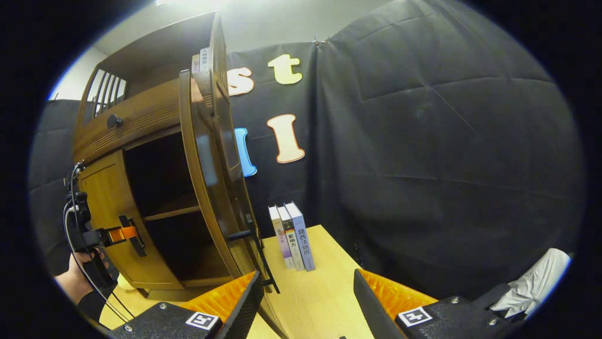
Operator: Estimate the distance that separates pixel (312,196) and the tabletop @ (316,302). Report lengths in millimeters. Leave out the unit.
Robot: 741
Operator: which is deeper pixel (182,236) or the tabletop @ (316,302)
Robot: pixel (182,236)
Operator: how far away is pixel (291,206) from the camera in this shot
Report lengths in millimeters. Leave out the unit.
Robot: 650
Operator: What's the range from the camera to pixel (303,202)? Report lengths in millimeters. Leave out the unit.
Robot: 1088
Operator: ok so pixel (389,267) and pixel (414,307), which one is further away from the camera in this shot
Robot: pixel (389,267)
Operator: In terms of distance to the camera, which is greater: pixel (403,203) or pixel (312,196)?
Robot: pixel (312,196)
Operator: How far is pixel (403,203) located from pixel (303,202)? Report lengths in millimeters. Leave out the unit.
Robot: 600
